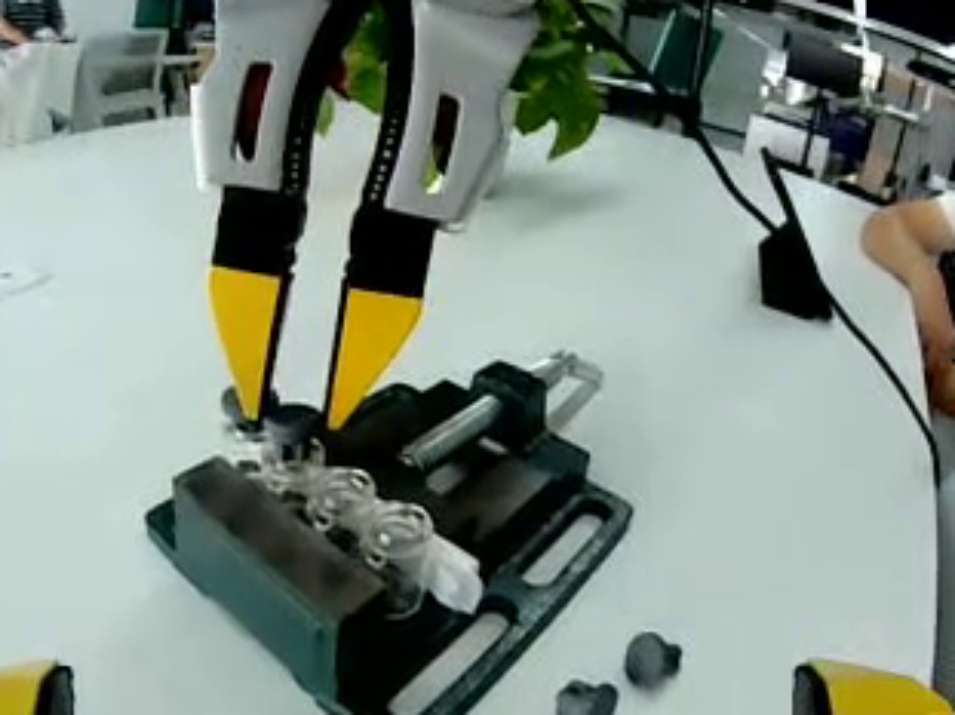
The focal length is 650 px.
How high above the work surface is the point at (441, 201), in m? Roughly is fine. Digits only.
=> 0.13
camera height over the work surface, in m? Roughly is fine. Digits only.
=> 0.18
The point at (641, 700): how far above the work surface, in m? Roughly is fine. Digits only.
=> 0.00
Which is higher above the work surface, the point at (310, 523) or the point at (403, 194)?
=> point at (403, 194)
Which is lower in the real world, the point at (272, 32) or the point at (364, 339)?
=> point at (364, 339)
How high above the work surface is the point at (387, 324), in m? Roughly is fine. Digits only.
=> 0.10
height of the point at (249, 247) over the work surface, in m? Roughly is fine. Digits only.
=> 0.12
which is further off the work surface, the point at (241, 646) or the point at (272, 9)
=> point at (272, 9)
